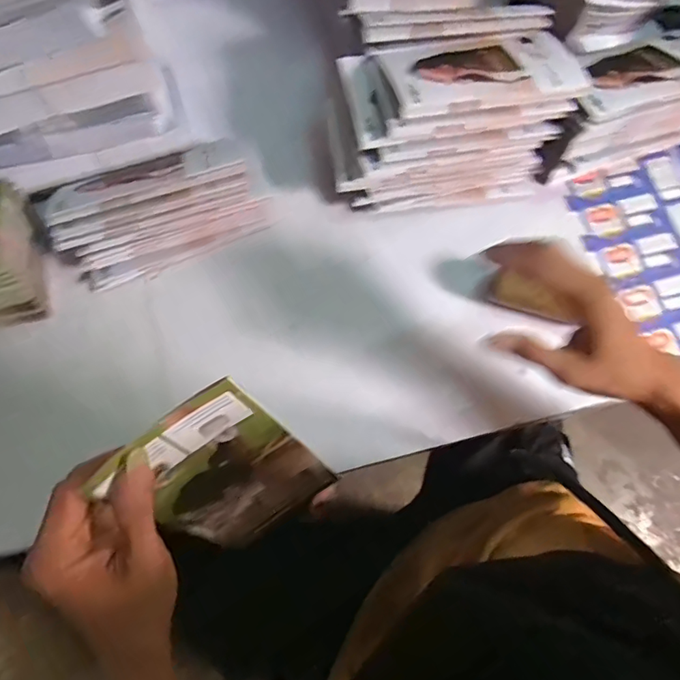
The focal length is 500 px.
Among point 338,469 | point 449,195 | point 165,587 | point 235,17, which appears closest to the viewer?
point 165,587

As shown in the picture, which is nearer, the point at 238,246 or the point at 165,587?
the point at 165,587

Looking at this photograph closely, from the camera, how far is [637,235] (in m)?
0.53

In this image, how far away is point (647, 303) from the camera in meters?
0.51

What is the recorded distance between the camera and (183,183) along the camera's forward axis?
449 millimetres

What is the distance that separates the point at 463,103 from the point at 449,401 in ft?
0.90

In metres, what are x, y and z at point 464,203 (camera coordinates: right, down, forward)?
(0.132, -0.145, 0.530)

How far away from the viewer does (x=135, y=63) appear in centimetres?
43.8

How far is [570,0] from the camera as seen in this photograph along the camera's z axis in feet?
1.59

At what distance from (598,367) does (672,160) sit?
357 millimetres

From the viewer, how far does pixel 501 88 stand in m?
0.44

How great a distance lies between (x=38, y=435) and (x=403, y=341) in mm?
358

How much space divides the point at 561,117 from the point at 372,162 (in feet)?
0.60

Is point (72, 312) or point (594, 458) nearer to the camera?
point (72, 312)

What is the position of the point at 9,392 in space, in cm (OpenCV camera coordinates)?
(-30.9, 4.9, 47.9)

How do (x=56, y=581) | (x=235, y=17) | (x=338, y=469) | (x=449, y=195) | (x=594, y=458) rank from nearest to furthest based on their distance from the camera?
(x=56, y=581) → (x=338, y=469) → (x=449, y=195) → (x=235, y=17) → (x=594, y=458)

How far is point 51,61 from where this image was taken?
1.287ft

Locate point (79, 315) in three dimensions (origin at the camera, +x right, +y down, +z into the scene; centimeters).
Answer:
(-25.2, -2.4, 49.3)

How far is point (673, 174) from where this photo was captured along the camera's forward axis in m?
0.55

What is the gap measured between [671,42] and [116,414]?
663 mm

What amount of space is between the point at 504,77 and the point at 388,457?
36.2 cm

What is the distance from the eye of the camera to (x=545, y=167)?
1.697 feet
